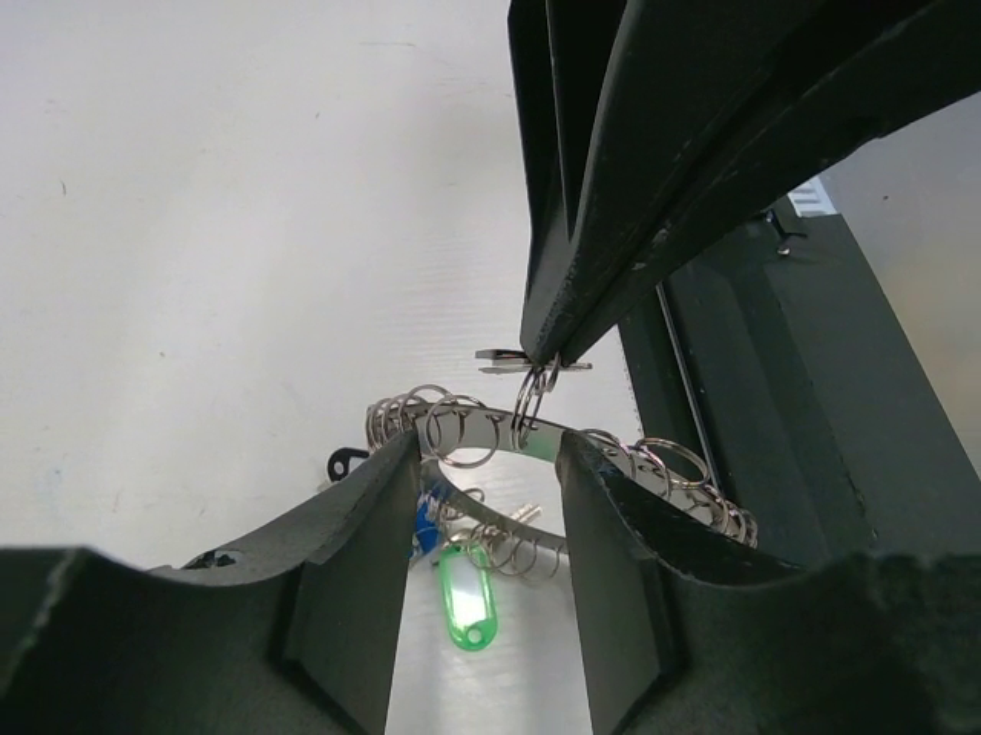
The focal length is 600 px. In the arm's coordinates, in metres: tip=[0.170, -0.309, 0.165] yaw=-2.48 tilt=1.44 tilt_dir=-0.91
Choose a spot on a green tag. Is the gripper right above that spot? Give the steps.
Green tag: pixel (468, 597)
Spot straight below the gripper: (480, 586)
Gap right in the image ≈ -0.005 m
Gap up in the image ≈ -0.005 m
Image right, in the arm's axes = (cos(yaw), sin(yaw)) = (cos(-2.48), sin(-2.48)) = (-0.789, -0.614)
Image up, in the arm's axes = (-sin(yaw), cos(yaw)) = (0.614, -0.789)
Move = gap right · image right + gap up · image up = -0.005 · (-0.789, -0.614) + (-0.005) · (0.614, -0.789) = (0.001, 0.007) m
Goal = tip + move = (0.170, -0.309) + (0.001, 0.007) = (0.171, -0.302) m
Length of the move = √(0.001² + 0.007²) = 0.007 m
Lined up (within 0.02 m)? 0.007 < 0.02, so yes
